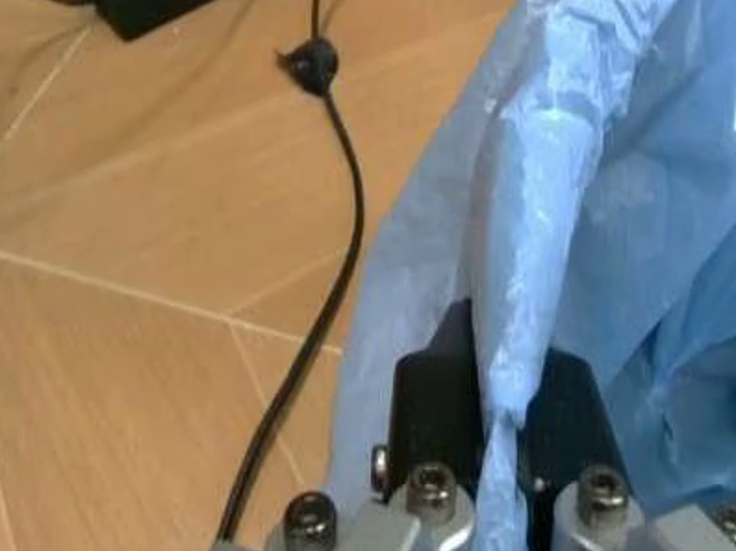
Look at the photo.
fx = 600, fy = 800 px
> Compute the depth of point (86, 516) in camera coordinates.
I'd say 12.8 inches.
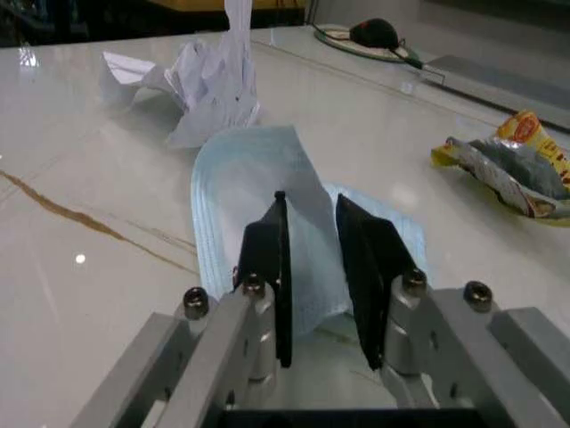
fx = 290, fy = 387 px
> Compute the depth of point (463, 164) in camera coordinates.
I'd say 8.9 inches.
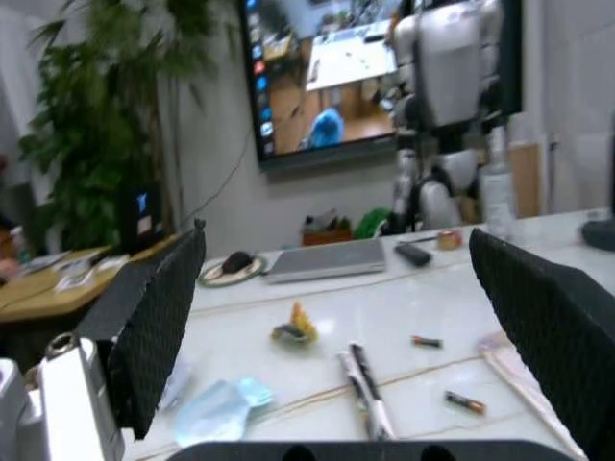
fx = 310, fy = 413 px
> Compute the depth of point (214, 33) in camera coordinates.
I'd say 99.9 inches.
